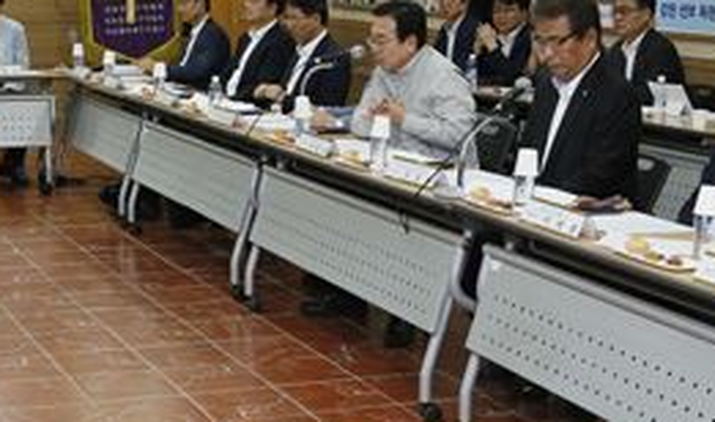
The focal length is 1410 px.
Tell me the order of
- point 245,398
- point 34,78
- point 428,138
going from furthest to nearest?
point 34,78 → point 428,138 → point 245,398

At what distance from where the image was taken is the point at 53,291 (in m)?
6.29

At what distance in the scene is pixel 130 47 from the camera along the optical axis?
12.0m

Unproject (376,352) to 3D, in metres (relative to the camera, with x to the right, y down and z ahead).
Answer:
(0.07, 0.55, 5.53)

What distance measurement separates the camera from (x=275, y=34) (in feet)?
25.3

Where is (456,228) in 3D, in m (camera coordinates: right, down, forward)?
(0.33, 0.06, 4.88)

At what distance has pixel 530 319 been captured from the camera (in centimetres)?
427

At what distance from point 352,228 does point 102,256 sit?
218 centimetres

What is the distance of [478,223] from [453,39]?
172 inches

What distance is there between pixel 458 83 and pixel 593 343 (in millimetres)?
2119

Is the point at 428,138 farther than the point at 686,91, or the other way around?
the point at 686,91

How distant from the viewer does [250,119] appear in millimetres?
6589

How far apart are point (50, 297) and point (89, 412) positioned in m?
1.63

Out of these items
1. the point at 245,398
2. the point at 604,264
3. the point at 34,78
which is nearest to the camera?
the point at 604,264

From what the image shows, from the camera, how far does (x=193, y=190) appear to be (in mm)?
7021

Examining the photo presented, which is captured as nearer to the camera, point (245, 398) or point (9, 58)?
point (245, 398)

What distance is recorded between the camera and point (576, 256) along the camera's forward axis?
4352mm

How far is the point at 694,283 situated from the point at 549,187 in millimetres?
1370

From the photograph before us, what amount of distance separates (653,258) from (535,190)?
92 cm

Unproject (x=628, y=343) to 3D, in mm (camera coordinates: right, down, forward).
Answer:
(711, 353, 3842)

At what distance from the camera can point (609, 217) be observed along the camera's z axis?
447 cm

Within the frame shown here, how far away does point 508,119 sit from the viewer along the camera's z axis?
6.20 meters

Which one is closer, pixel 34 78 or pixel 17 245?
pixel 17 245
